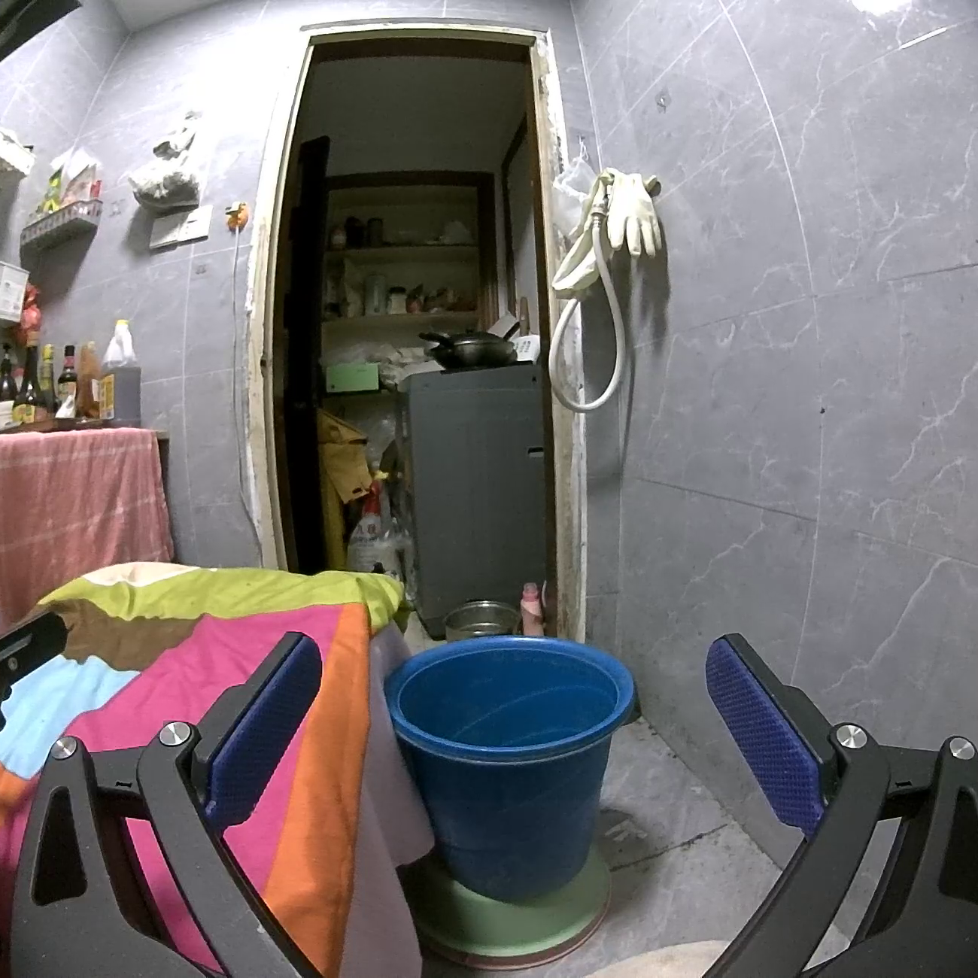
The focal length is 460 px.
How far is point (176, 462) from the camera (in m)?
0.851
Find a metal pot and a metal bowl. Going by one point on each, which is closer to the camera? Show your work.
Metal pot: pixel (468, 347), depth ~ 154.0 cm
Metal bowl: pixel (472, 619), depth ~ 136.7 cm
Depths: 136.7 < 154.0
Closer to the camera: metal bowl
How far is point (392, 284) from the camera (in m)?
2.094
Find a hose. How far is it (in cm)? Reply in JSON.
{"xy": [597, 219], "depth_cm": 82.8}
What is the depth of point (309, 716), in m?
0.282
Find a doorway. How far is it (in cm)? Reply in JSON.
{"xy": [426, 134], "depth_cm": 164.2}
